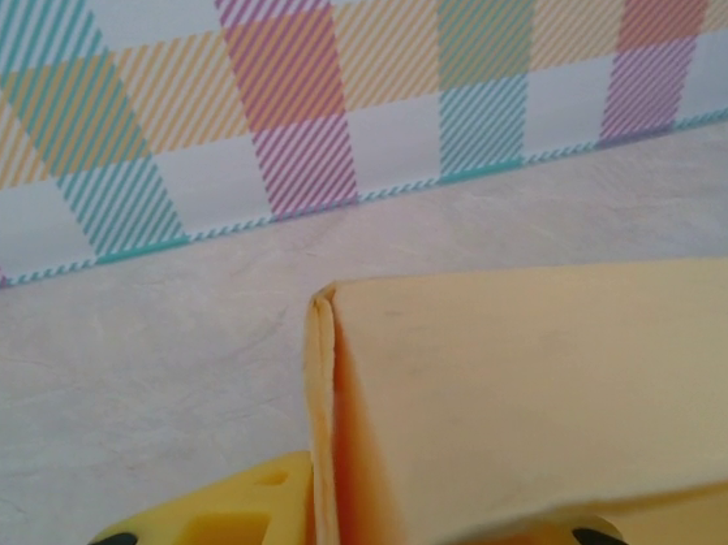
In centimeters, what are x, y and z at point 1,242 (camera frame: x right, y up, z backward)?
(-33.2, 2.8, -45.5)

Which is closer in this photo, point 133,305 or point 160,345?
point 160,345

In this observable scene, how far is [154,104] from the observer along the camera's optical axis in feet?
1.372

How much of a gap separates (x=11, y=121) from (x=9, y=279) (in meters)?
0.161

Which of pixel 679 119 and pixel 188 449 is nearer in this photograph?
pixel 188 449

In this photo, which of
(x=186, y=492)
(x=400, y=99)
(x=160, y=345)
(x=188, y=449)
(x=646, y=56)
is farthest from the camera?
(x=646, y=56)

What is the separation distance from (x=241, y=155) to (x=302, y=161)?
2.23 inches

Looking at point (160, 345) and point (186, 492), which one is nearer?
point (186, 492)

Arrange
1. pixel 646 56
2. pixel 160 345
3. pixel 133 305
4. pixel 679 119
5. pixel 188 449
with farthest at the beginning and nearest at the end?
pixel 679 119
pixel 646 56
pixel 133 305
pixel 160 345
pixel 188 449

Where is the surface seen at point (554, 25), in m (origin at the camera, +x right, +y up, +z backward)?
(0.168, 0.219, -0.461)

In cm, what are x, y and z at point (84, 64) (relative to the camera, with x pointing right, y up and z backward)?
(-21.5, 16.0, -38.8)

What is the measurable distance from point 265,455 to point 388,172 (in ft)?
1.017

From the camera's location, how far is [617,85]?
0.514 metres

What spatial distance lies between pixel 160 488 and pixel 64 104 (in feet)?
1.009

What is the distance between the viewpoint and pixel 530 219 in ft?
1.451

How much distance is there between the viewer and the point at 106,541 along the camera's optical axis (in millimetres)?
60

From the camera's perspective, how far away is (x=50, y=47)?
0.375 metres

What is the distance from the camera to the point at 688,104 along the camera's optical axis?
21.62 inches

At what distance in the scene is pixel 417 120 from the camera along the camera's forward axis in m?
0.485

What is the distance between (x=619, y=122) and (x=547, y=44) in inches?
5.17

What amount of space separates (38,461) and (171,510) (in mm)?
314

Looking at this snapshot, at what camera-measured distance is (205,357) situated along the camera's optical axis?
36.2cm

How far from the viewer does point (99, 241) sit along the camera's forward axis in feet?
1.572
